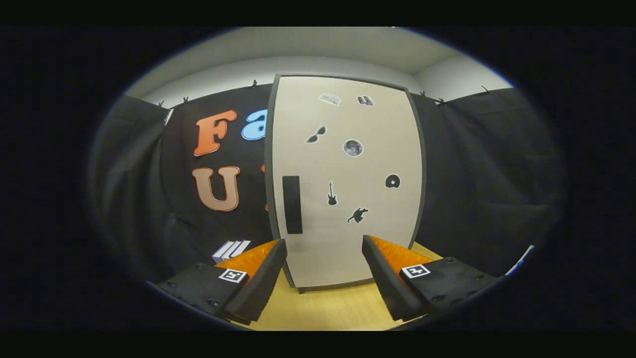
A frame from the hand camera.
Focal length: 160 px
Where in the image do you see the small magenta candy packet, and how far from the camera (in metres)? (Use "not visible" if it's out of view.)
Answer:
not visible
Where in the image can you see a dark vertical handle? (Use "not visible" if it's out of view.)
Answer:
x=292, y=204
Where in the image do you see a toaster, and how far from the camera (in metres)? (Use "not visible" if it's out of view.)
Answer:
not visible
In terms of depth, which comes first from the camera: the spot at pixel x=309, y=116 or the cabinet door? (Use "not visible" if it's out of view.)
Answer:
The spot at pixel x=309, y=116.
